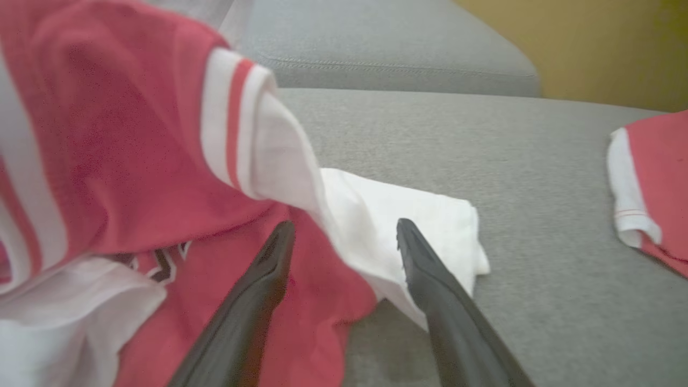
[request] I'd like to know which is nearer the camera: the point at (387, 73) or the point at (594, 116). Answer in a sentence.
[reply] The point at (594, 116) is in front.
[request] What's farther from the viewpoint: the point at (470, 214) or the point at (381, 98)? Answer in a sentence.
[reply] The point at (381, 98), it's more distant.
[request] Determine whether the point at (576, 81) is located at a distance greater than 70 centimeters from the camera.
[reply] No
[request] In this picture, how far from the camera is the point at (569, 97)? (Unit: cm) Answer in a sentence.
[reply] The point at (569, 97) sits about 48.1 centimeters away.
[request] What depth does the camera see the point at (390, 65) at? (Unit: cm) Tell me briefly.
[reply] Around 40.7 centimeters.
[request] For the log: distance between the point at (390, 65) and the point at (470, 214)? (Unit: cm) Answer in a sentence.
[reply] My estimate is 35.1 centimeters.
